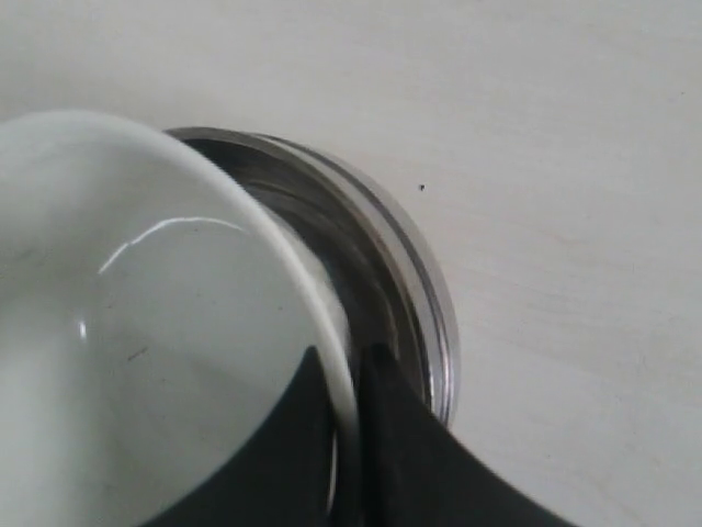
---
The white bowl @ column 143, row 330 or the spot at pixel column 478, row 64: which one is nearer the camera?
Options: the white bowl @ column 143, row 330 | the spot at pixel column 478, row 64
the white bowl @ column 143, row 330

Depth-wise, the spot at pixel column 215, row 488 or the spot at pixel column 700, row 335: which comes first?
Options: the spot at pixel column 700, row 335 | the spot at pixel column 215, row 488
the spot at pixel column 215, row 488

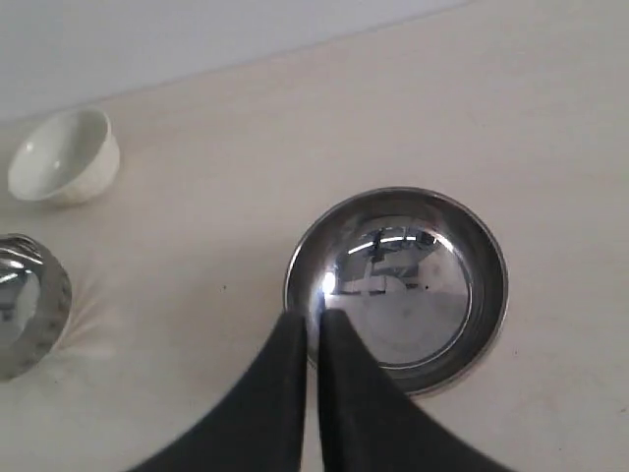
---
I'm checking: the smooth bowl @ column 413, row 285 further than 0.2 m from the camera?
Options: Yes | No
Yes

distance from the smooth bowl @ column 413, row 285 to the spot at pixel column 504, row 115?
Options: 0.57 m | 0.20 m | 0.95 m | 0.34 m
0.20 m

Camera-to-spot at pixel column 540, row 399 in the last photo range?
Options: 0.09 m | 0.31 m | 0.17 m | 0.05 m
0.31 m

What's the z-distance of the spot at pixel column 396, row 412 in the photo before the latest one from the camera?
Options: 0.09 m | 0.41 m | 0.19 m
0.09 m

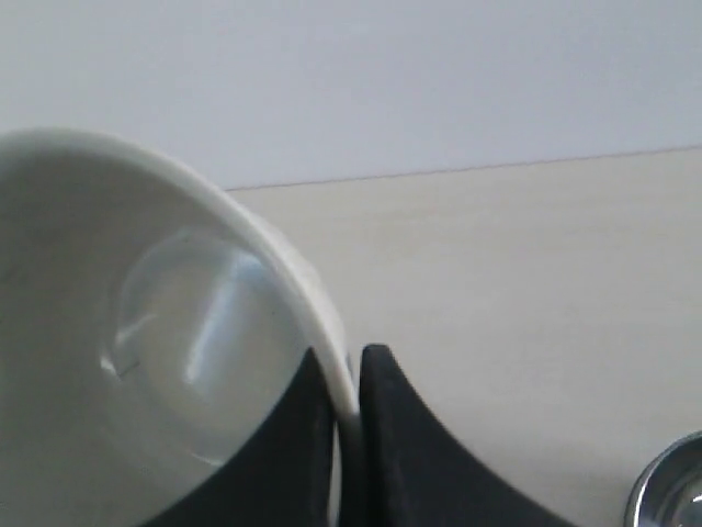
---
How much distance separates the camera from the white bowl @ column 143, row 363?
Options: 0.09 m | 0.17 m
0.17 m

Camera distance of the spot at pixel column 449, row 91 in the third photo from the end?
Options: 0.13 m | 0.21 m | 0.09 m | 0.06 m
0.21 m

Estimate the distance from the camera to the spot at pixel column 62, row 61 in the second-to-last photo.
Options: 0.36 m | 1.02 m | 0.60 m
0.60 m

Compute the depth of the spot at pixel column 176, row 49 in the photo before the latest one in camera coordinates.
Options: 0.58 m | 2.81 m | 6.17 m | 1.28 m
0.58 m

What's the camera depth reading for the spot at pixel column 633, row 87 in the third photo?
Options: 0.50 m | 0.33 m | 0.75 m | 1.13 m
0.50 m

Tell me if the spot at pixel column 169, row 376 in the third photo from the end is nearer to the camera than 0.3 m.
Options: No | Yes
Yes

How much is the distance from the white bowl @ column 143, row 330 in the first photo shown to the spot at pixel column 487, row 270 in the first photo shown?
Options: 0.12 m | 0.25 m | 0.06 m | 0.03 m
0.12 m

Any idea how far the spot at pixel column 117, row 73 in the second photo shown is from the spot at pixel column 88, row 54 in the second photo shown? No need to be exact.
0.04 m

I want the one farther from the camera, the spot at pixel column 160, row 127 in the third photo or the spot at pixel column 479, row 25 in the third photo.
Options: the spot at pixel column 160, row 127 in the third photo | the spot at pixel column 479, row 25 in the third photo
the spot at pixel column 160, row 127 in the third photo

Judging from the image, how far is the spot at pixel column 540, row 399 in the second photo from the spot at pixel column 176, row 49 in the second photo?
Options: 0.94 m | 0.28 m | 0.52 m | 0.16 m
0.52 m

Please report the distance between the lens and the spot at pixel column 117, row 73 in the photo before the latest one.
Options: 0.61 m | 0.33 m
0.61 m

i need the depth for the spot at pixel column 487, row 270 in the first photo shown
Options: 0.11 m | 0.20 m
0.20 m

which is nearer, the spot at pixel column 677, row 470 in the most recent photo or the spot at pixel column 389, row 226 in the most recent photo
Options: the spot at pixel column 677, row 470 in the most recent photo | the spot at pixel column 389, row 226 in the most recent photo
the spot at pixel column 677, row 470 in the most recent photo

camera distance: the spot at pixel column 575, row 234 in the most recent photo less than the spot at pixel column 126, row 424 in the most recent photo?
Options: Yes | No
No

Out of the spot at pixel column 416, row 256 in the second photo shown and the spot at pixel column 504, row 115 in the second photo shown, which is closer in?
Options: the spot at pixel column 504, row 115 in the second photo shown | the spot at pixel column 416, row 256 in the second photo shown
the spot at pixel column 416, row 256 in the second photo shown

